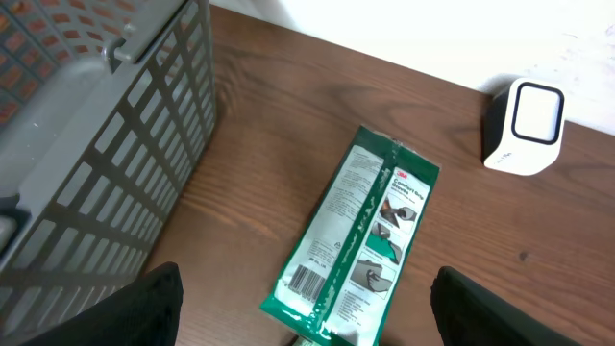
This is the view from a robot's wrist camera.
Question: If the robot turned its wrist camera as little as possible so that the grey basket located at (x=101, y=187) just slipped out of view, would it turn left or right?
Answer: right

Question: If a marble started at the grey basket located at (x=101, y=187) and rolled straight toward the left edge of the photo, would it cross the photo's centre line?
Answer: no

